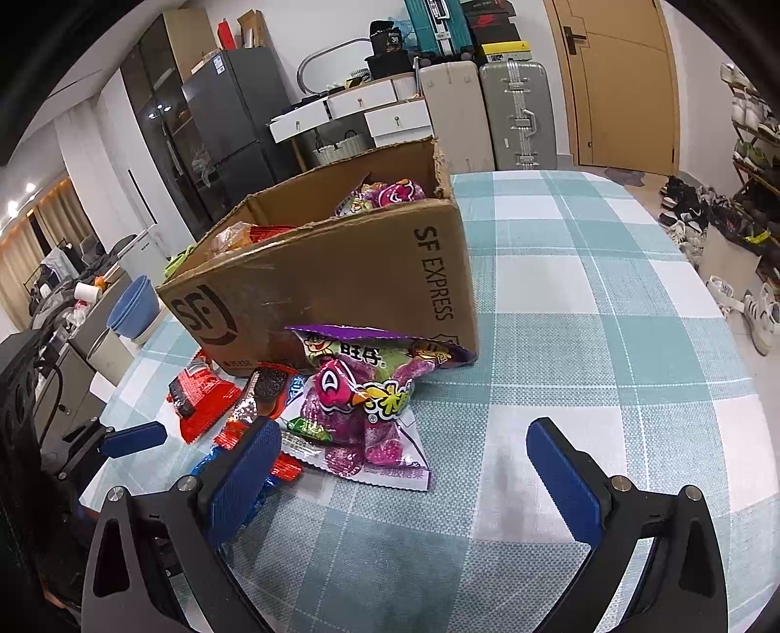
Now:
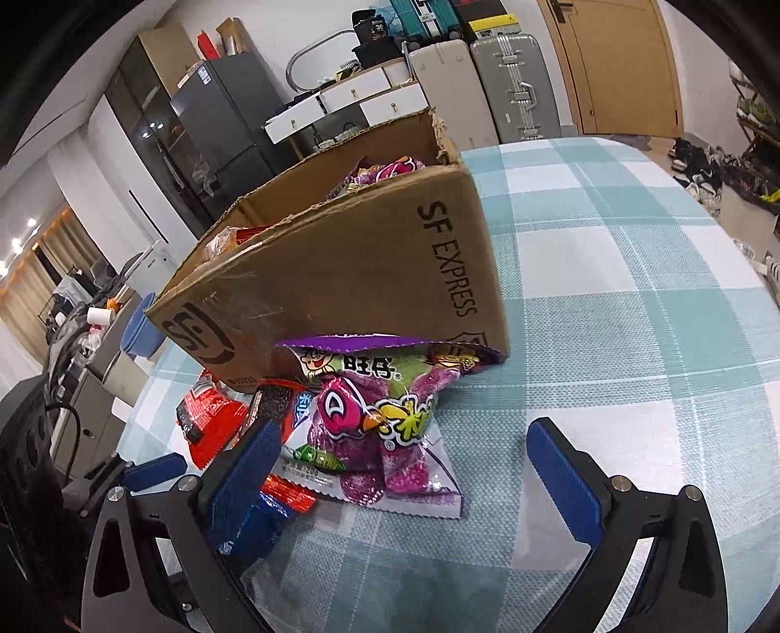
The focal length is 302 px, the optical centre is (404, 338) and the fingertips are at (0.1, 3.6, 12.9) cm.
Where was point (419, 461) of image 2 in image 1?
[395, 439]
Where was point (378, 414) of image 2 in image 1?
[365, 392]
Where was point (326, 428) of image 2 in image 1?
[320, 402]
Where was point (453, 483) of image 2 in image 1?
[422, 460]
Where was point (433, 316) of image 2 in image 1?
[417, 317]
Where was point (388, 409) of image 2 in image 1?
[373, 390]
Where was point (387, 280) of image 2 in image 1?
[382, 284]
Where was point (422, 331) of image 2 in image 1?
[406, 329]
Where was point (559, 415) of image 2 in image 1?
[519, 411]
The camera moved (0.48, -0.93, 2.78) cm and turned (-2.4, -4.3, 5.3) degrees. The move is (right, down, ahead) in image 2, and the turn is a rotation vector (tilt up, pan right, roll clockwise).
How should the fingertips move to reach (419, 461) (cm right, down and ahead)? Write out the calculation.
In image 1: (395, 439)
Lens distortion: too large to triangulate
Depth: about 12.8 cm
Right of the camera: about 0.7 cm
Down from the camera: about 5.5 cm
Offset = (right, down, depth) - fingertips = (0.7, 5.5, 12.8) - (0.1, 3.6, 12.9) = (0.6, 1.9, -0.1) cm
Is that point where the fingertips would close? maybe
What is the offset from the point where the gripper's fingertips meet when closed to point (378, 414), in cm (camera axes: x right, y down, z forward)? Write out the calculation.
In image 1: (365, 392)
Lens distortion: small
Corrected for the turn = (365, 392) rotated by (2.4, 4.3, -5.3) degrees = (393, 381)
Parallax in y = 381 - 414 = -33 px
Pixels from centre = 381 - 338 = 43 px
Depth = (focal length * move down - pixels from centre * move ahead) / parallax = (302 * (-0.93) - 43 * 2.78) / (-33) = (-280.86 - 119.54) / (-33) = -400.4 / (-33) = 12.1 cm
Right of the camera = (x - centre x) * depth / focal length = (378 - 404) * 12.1 / 302 = -1.0 cm
Down from the camera = (y - centre y) * depth / focal length = (414 - 338) * 12.1 / 302 = 3.0 cm
Offset = (right, down, depth) - fingertips = (-1.0, 3.0, 12.1) - (0.1, 3.6, 12.9) = (-1.1, -0.6, -0.8) cm
Is that point where the fingertips would close? yes
